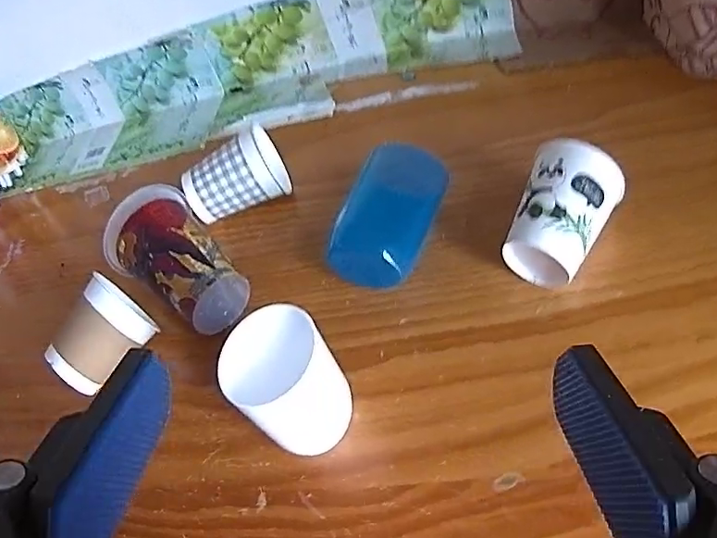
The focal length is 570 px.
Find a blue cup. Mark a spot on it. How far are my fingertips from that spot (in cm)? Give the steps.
Where the fingertips would meet: at (370, 356), depth ≈ 12.9 cm
Blue cup: at (383, 224), depth ≈ 40.1 cm
Ahead = object depth - fingertip depth = 40.1 - 12.9 = 27.2 cm
Right of the fingertips ≈ 1.2 cm
Down from the fingertips ≈ -1.8 cm
Total distance = sqrt(ahead^2 + right^2 + down^2) = sqrt(27.2^2 + 1.2^2 + (-1.8)^2) = 27.3 cm
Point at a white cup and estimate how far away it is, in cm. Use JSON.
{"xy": [280, 375], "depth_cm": 29.8}
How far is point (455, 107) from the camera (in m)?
0.561
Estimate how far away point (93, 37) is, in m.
0.643
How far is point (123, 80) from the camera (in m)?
0.687
